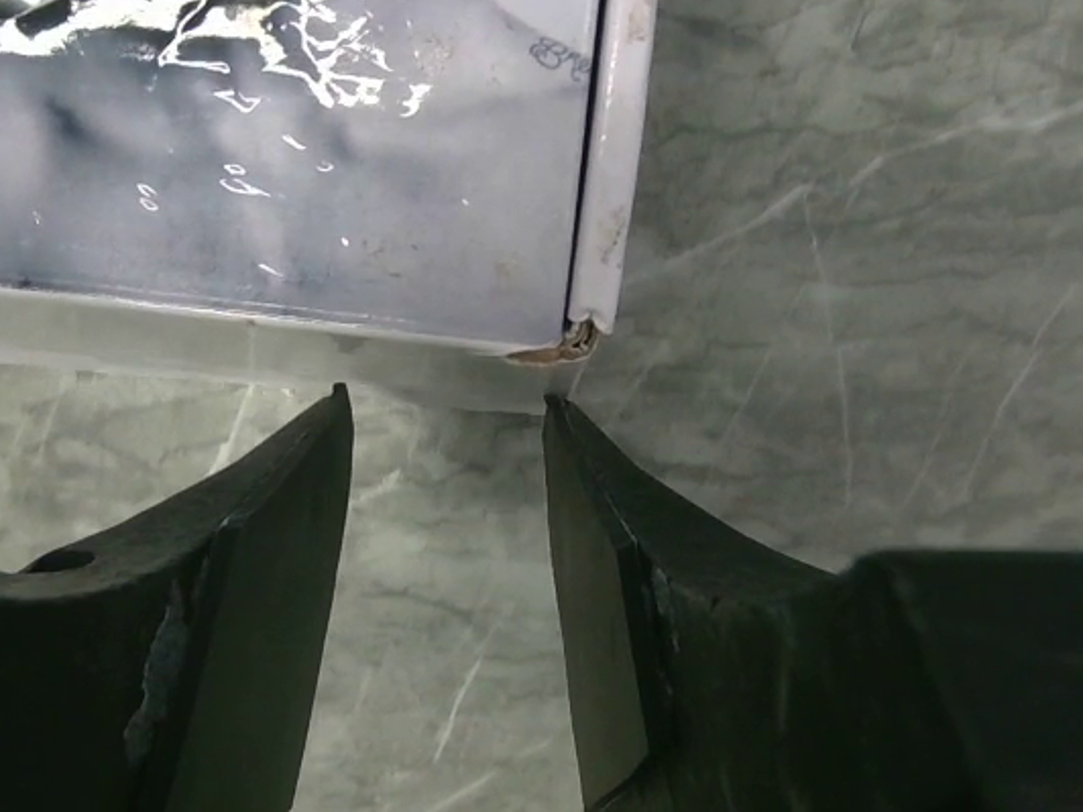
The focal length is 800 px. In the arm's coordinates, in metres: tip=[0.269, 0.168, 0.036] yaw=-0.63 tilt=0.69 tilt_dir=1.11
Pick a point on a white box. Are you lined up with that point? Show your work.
White box: at (257, 108)
Going straight down, the gripper lands at: (453, 404)
Error right in the image ≈ -0.017 m
Error up in the image ≈ 0.053 m
Image right, in the arm's axes = (cos(yaw), sin(yaw)) = (cos(-0.63), sin(-0.63)) = (0.808, -0.589)
Image up, in the arm's axes = (-sin(yaw), cos(yaw)) = (0.589, 0.808)
Move = error right * image right + error up * image up = -0.017 * (0.808, -0.589) + 0.053 * (0.589, 0.808) = (0.017, 0.053) m
Target = tip + move = (0.269, 0.168) + (0.017, 0.053) = (0.286, 0.221) m
Distance to move = sqrt(0.017^2 + 0.053^2) = 0.056 m
Lined up (within 0.02 m)? 0.056 >= 0.02, so no
